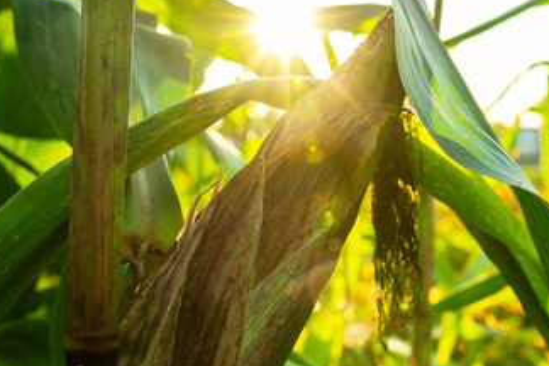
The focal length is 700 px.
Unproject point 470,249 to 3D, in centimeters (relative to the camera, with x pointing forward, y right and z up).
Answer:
(112, 32, -11)

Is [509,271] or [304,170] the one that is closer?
[304,170]

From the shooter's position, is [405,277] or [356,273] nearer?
[405,277]

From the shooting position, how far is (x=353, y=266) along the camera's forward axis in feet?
3.19

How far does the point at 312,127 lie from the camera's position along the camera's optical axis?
27 cm

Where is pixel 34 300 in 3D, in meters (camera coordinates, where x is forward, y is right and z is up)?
(0.50, -0.16, -0.08)

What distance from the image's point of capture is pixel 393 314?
0.38 m

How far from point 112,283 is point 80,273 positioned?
0.04 feet

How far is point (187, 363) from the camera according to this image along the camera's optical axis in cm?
24

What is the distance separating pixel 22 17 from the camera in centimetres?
38

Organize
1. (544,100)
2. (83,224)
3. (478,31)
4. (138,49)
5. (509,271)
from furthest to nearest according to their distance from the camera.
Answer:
(544,100) > (478,31) > (138,49) > (509,271) > (83,224)

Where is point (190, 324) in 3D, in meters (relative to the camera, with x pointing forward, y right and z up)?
(0.24, -0.03, -0.05)

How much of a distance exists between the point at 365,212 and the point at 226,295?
32 cm

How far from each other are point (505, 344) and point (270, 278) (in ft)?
5.73

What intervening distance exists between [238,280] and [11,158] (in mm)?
304

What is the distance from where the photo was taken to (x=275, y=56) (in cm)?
50

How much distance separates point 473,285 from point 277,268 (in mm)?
349

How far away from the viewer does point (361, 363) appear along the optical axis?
39.9 inches

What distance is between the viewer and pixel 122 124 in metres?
0.25

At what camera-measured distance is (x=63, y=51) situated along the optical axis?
1.24 feet

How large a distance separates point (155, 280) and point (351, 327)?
0.73 metres

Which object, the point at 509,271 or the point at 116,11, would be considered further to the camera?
the point at 509,271

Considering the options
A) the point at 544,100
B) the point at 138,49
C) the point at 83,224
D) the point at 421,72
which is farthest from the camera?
the point at 544,100
